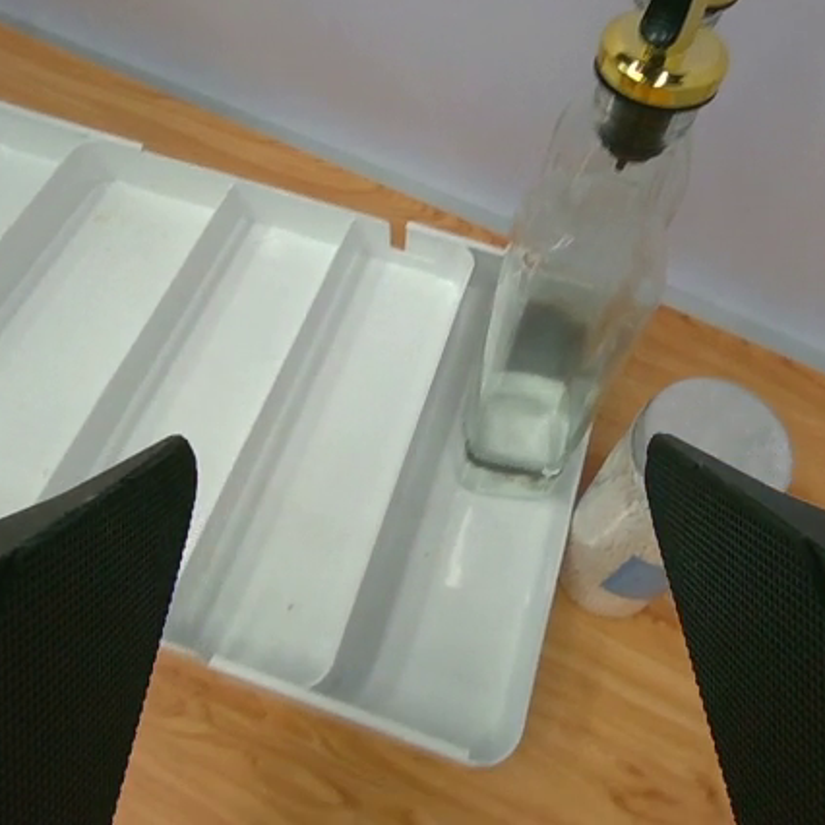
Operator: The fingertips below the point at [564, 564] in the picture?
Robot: No.
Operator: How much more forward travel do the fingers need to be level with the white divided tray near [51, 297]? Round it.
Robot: Approximately 24 cm.
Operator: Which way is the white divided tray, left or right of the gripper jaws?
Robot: Left, that's it.
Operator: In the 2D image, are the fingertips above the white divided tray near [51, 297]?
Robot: No.
